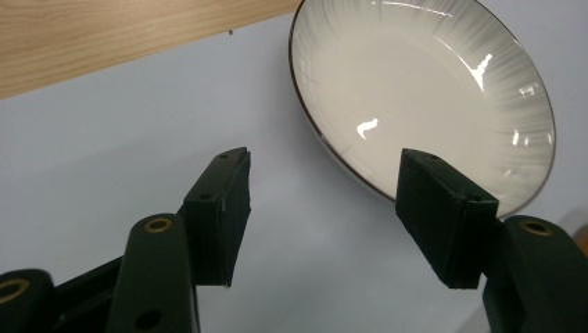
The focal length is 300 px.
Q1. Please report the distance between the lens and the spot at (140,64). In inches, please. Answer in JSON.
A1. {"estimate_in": 7.1}

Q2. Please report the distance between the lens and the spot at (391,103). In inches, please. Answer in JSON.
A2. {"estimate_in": 8.3}

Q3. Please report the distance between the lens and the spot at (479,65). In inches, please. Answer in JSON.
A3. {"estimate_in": 9.1}

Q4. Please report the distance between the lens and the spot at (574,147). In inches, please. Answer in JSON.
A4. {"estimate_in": 9.7}

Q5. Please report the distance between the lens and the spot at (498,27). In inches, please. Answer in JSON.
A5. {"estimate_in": 8.8}

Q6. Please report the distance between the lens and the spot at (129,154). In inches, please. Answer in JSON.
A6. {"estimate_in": 6.4}

